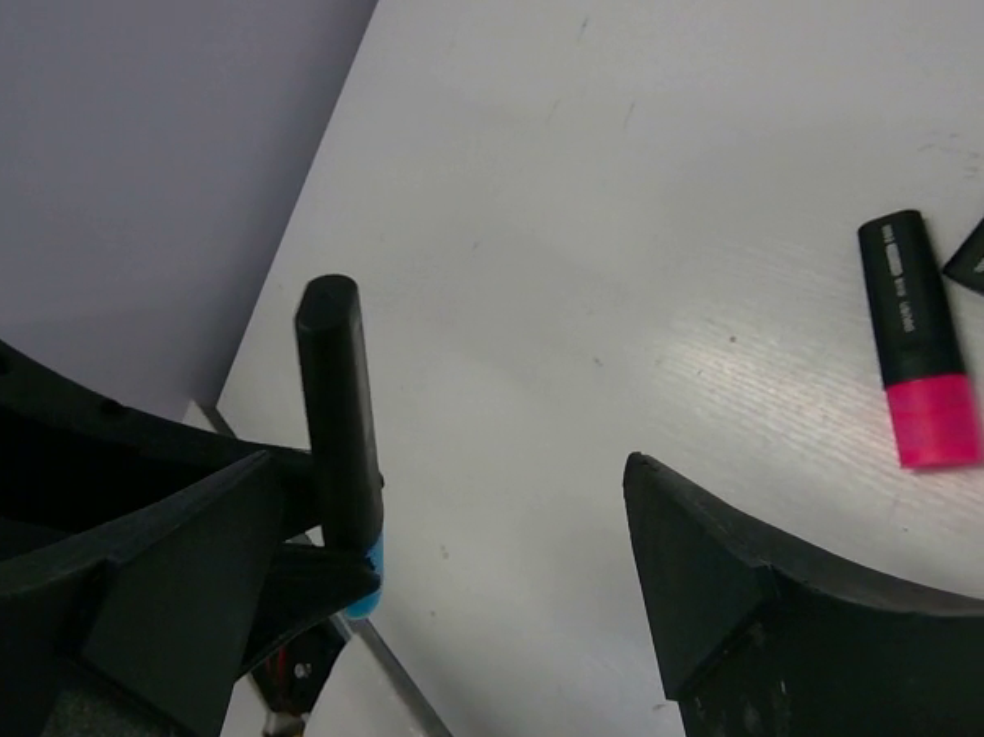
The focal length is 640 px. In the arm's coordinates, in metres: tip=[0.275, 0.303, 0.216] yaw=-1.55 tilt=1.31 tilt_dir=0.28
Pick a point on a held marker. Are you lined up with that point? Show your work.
Held marker: at (340, 408)
Spot straight below the gripper: (774, 535)
Error right in the image ≈ -0.010 m
Error up in the image ≈ 0.011 m
Image right, in the arm's axes = (cos(yaw), sin(yaw)) = (cos(-1.55), sin(-1.55)) = (0.021, -1.000)
Image up, in the arm's axes = (-sin(yaw), cos(yaw)) = (1.000, 0.021)
Move = error right × image right + error up × image up = -0.010 × (0.021, -1.000) + 0.011 × (1.000, 0.021) = (0.011, 0.010) m
Goal = tip + move = (0.275, 0.303) + (0.011, 0.010) = (0.286, 0.313) m
Distance to move = √(0.011² + 0.010²) = 0.015 m
Lined up (within 0.02 m)? 0.015 < 0.02, so yes
